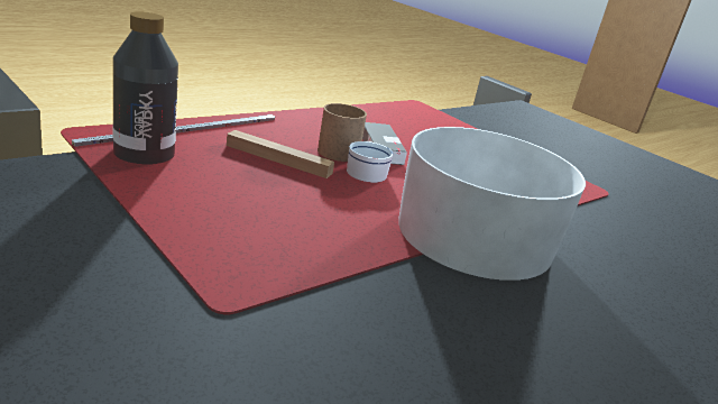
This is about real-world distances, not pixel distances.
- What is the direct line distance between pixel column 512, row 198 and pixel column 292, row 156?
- 26.3 cm
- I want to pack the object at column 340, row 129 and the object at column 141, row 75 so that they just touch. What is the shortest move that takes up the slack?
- 16.3 cm
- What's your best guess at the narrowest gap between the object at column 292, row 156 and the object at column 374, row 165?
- 1.8 cm
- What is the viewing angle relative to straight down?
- 64 deg
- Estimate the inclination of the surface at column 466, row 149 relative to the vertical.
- 2 deg
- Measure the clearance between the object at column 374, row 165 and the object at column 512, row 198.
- 5.0 cm
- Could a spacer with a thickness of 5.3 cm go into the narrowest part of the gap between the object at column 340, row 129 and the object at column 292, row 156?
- no
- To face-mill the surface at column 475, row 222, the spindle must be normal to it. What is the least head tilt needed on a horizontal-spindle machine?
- 2 deg
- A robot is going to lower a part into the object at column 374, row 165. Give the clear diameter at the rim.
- 4.6 cm
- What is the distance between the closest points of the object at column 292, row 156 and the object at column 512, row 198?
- 9.2 cm
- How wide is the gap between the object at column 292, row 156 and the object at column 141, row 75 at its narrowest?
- 6.1 cm
